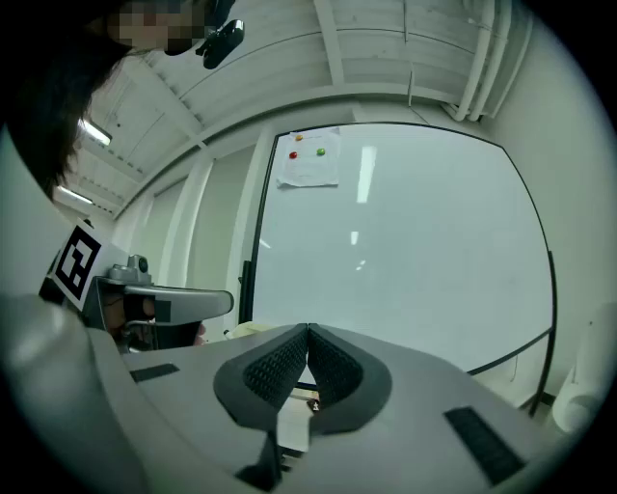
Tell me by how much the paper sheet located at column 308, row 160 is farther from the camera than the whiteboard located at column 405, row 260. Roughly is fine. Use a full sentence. The paper sheet located at column 308, row 160 is more remote from the camera than the whiteboard located at column 405, row 260 by 15 centimetres.
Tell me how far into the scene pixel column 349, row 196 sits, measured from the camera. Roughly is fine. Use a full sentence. The estimated depth of pixel column 349, row 196 from the camera is 40 centimetres.
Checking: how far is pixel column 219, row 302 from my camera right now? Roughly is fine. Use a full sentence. The estimated depth of pixel column 219, row 302 from the camera is 13 centimetres.
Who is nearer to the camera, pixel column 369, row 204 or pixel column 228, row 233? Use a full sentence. In the comparison between pixel column 369, row 204 and pixel column 228, row 233, the closer to the camera is pixel column 369, row 204.
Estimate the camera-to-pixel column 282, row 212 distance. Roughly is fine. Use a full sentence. In camera coordinates, pixel column 282, row 212 has a depth of 43 centimetres.
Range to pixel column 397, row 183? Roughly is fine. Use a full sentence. The distance from the camera to pixel column 397, row 183 is 38 centimetres.
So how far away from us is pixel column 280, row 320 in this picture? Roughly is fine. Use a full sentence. The z-distance from the camera to pixel column 280, row 320 is 34 centimetres.
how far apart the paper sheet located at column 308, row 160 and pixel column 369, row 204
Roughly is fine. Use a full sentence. The Euclidean distance from the paper sheet located at column 308, row 160 to pixel column 369, row 204 measures 27 centimetres.
